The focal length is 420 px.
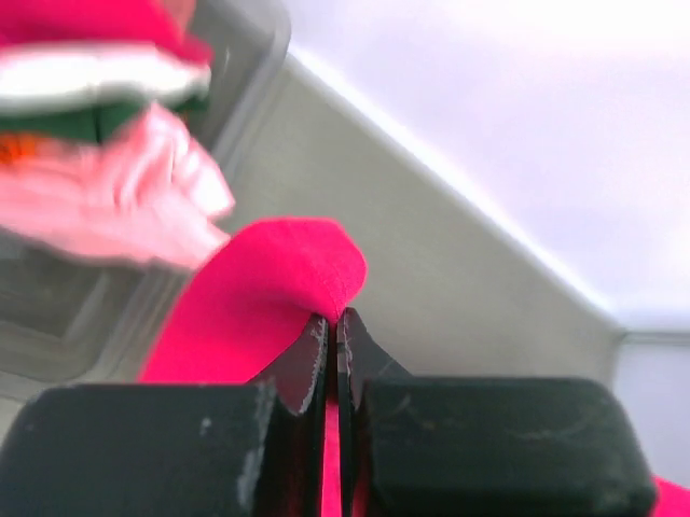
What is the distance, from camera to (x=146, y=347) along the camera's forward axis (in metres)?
0.413

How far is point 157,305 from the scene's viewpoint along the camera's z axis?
42.3cm

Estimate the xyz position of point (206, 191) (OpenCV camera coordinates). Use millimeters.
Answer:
(-116, -58, 353)

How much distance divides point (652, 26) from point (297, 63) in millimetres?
375

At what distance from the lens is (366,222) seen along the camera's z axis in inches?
22.29

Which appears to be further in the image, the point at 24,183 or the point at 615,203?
the point at 615,203

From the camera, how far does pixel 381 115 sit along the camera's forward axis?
583 millimetres

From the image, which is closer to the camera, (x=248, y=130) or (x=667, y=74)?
(x=667, y=74)

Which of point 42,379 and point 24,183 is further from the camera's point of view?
point 42,379

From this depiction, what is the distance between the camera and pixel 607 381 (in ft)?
2.720

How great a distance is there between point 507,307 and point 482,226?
0.140 metres

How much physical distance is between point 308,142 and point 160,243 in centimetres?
26.7

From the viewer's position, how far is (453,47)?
451mm

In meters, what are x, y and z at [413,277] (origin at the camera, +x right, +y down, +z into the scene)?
(0.095, 0.023, 0.598)

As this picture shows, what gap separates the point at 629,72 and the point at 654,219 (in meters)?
0.258

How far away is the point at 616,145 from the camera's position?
488 millimetres

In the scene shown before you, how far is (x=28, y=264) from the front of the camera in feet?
1.213

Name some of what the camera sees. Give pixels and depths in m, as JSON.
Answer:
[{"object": "cloth", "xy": [253, 296], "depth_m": 0.151}]
